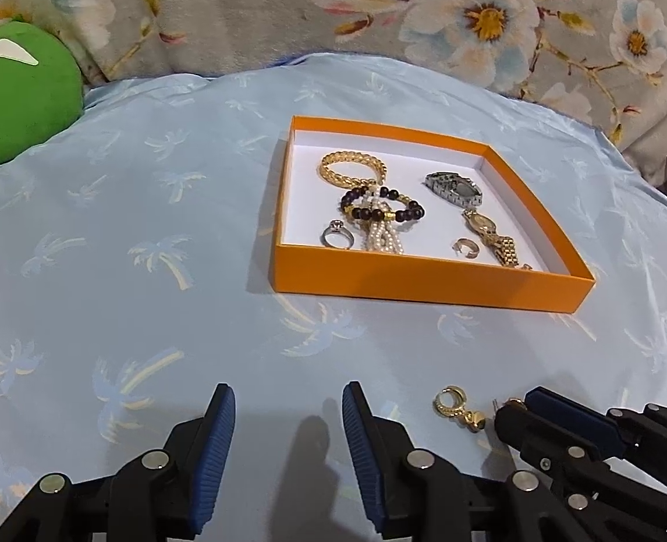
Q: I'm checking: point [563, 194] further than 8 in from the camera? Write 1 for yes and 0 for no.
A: 1
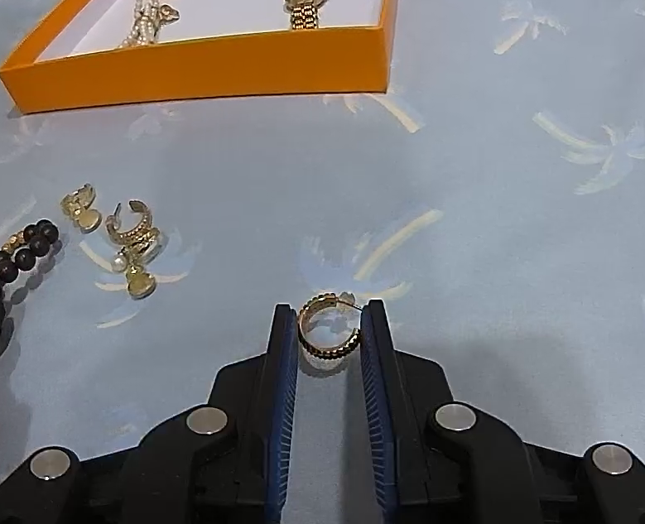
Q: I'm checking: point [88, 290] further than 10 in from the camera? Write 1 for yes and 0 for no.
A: 0
